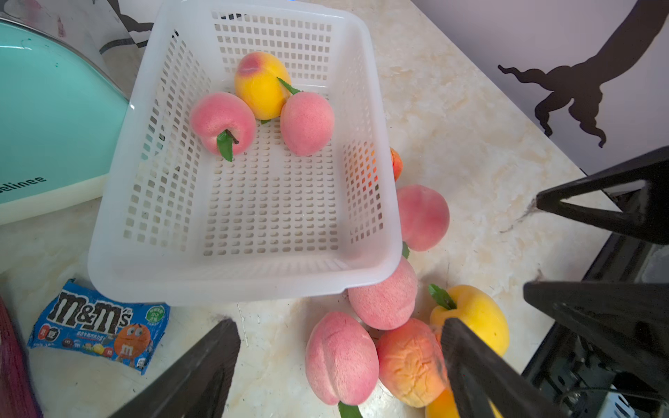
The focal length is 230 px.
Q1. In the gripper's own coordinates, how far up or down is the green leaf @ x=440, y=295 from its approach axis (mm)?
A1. Down 142 mm

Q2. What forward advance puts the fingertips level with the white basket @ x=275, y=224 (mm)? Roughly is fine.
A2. 203 mm

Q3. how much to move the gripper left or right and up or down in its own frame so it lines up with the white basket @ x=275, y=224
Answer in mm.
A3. Left 82 mm, down 79 mm

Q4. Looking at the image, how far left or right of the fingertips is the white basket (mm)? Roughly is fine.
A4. Left 82 mm

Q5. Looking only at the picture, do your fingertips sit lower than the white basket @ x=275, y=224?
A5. Yes

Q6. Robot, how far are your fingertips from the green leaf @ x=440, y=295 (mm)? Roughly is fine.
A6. 242 mm

